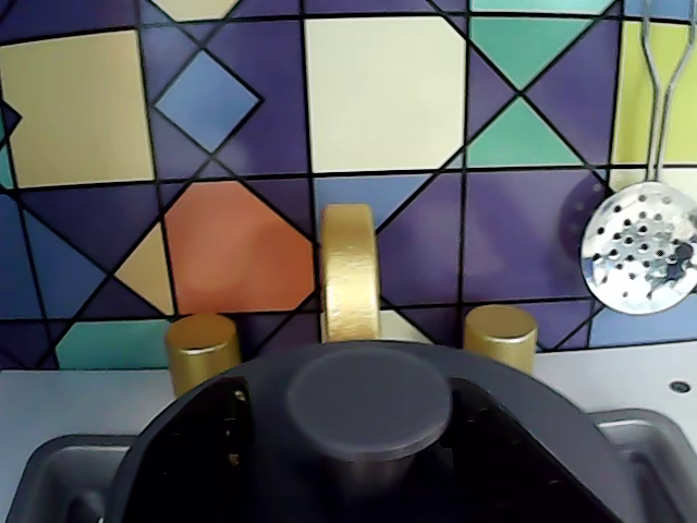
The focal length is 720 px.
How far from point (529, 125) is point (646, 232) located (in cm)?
6.1

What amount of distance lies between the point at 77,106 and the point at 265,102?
0.218 ft

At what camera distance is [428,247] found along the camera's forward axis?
282mm

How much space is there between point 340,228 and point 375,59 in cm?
7.5

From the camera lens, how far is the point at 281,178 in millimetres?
263

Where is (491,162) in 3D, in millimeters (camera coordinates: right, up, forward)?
(45, 36, 270)

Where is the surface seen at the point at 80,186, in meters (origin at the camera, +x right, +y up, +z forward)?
(-0.109, 0.027, 0.259)

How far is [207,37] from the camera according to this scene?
0.784 feet

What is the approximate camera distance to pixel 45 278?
0.28m

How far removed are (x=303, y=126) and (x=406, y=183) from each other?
44mm

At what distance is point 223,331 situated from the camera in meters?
0.26

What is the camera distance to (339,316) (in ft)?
0.65

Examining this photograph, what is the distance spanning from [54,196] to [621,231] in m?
0.21

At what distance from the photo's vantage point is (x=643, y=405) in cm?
28.7

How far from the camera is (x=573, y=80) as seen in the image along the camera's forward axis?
0.856 feet

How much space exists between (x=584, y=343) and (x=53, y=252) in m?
0.23

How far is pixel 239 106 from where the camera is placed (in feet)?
0.82

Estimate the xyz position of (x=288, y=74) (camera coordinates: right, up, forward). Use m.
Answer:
(-0.030, 0.064, 0.247)
